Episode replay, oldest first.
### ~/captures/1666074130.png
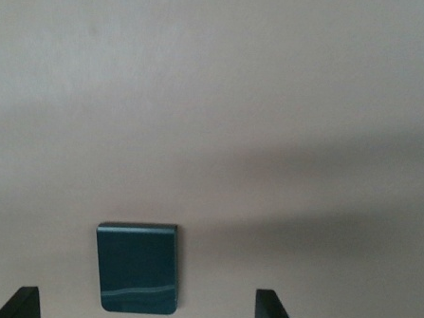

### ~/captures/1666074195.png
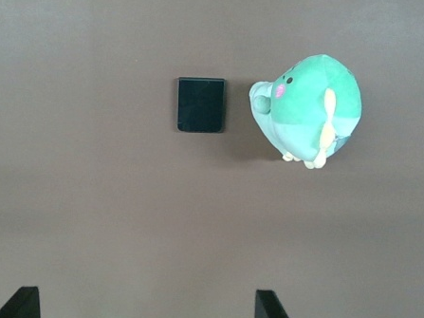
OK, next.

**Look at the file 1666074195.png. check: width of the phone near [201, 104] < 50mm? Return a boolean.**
False

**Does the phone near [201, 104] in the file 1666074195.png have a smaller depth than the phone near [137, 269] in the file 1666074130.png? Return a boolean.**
False

